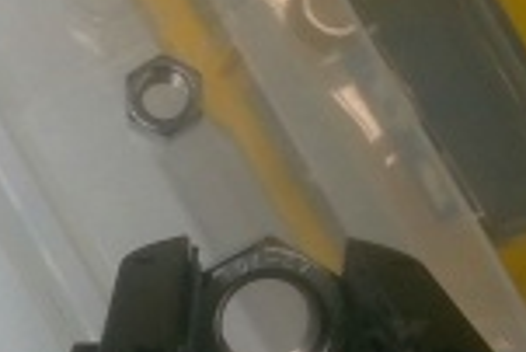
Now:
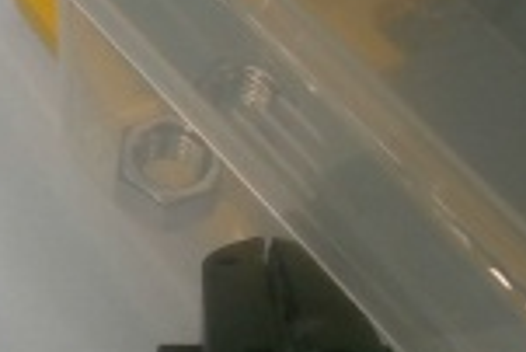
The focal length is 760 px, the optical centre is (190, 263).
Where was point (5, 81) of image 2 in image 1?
out of view
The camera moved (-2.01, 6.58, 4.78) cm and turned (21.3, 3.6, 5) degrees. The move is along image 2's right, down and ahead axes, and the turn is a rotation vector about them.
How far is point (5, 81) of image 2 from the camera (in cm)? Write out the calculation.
Same point in image 1: out of view, so can't triangulate
Depth by eye ≈ 31.6 cm
